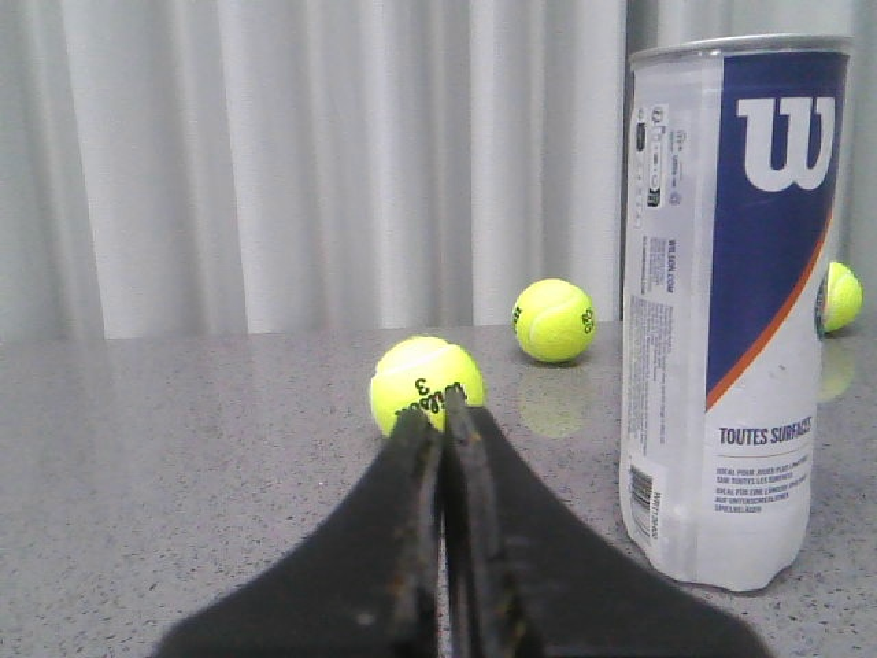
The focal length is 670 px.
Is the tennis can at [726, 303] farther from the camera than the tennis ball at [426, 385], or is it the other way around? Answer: The tennis ball is further.
